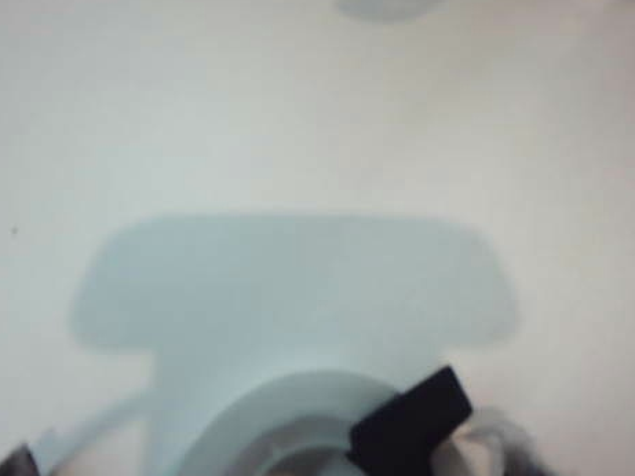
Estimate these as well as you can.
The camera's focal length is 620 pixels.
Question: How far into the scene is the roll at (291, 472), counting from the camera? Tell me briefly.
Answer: Roughly 10.8 centimeters.

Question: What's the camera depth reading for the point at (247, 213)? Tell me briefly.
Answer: 12.8 centimeters, roughly.

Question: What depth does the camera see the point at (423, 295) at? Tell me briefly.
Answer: Somewhere near 12.4 centimeters.

